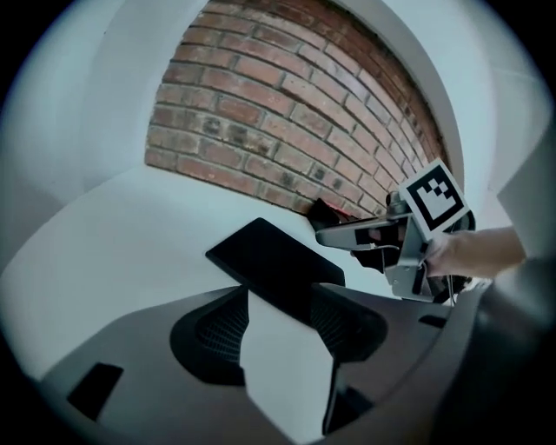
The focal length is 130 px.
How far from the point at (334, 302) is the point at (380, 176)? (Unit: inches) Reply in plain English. The distance of the point at (380, 176) from the point at (334, 302) is about 21.8 in.
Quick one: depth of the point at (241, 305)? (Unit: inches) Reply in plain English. The point at (241, 305) has a depth from the camera of 3.6 in.
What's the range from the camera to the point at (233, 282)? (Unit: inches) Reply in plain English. The point at (233, 282) appears at a camera distance of 6.0 in.
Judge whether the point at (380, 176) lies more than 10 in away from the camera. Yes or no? yes
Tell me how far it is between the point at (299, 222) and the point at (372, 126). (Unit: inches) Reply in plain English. Between the point at (299, 222) and the point at (372, 126), the distance is 15.7 in.
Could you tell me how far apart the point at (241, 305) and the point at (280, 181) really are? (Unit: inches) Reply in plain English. Measured in 3D, the distance from the point at (241, 305) to the point at (280, 181) is 13.3 in.
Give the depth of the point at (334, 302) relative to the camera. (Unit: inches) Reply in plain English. From where the picture was taken, the point at (334, 302) is about 2.3 in away.
